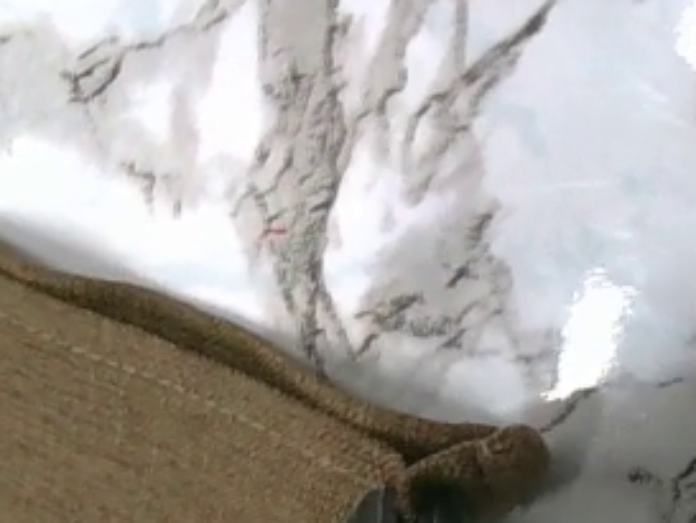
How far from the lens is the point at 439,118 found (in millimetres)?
154

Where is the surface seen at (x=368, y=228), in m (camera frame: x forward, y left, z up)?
(0.160, -0.003, 0.005)

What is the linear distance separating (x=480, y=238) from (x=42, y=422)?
9.2 cm

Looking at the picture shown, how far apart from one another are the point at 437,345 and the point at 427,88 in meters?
0.039

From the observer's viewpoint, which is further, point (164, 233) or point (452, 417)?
point (164, 233)

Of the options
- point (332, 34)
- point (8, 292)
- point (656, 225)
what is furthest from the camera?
point (8, 292)

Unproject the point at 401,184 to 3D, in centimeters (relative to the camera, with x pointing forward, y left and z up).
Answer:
(15.7, -0.8, 1.1)

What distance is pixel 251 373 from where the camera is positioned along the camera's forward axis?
16.8cm

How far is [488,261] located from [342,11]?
4.5 cm

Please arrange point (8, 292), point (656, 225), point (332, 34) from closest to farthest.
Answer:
1. point (656, 225)
2. point (332, 34)
3. point (8, 292)

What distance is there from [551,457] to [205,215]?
7.1 centimetres

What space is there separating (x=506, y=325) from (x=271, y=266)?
1.64 inches

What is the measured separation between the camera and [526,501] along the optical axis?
0.484 feet

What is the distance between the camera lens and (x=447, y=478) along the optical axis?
0.145 m

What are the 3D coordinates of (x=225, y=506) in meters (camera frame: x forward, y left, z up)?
(0.169, 0.021, -0.042)

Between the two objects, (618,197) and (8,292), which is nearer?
(618,197)

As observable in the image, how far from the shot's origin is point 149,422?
0.177 metres

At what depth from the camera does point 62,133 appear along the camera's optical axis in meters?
0.188

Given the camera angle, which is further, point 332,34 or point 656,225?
point 332,34

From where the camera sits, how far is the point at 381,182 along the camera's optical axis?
15.9cm

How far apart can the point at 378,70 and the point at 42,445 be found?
0.094 meters

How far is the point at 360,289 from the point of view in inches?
6.31

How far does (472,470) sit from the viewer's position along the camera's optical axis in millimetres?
144
